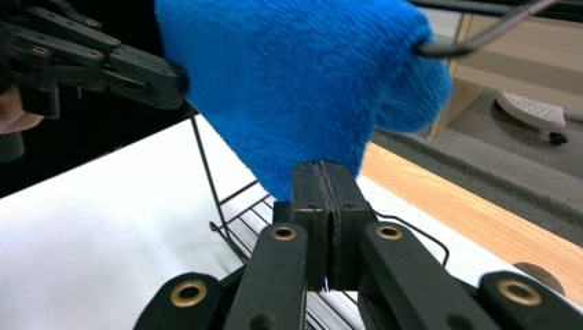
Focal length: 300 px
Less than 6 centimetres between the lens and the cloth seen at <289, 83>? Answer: No.
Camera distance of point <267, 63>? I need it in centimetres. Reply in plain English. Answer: Looking through the camera, point <267, 63> is about 14.4 centimetres away.
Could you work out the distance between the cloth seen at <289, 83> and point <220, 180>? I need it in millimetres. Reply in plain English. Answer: As the crow flies, the cloth seen at <289, 83> to point <220, 180> is 321 millimetres.
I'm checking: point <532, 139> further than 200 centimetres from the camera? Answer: No.
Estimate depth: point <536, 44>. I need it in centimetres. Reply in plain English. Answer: Point <536, 44> sits 103.5 centimetres from the camera.
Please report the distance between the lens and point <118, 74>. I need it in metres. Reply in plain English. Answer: The camera is separated from point <118, 74> by 0.173 metres.
